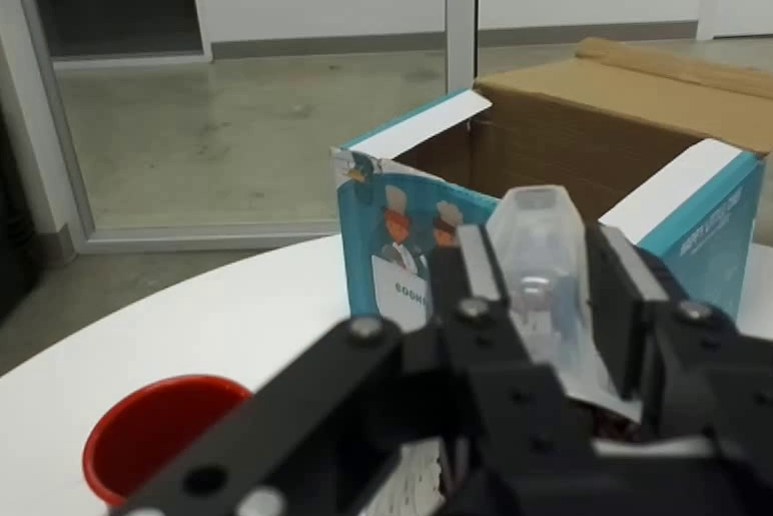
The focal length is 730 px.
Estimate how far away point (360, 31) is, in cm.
210.8
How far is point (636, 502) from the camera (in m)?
0.079
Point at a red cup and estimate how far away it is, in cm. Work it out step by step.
Pixel: (162, 416)
Edge pixels: (86, 481), (211, 375)
Size in the image = sqrt((211 - 86)^2 + (481 - 375)^2) = 164 px
True size ≈ 8.4 cm
Distance = focal length * true size / size in the image = 730 * 8.4 / 164 = 37.4 cm
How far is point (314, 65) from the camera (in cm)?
235.9
